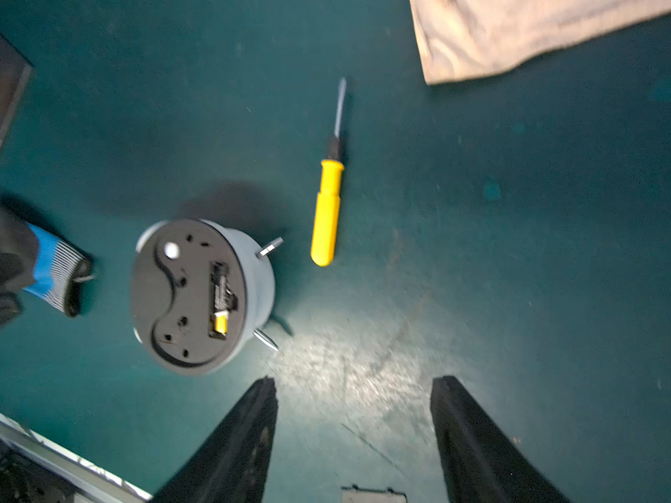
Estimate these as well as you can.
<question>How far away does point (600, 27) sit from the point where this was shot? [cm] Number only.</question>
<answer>17.3</answer>
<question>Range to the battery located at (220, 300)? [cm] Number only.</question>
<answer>22.8</answer>
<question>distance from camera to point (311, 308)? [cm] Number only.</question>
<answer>25.9</answer>
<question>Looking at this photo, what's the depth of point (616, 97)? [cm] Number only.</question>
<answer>17.9</answer>
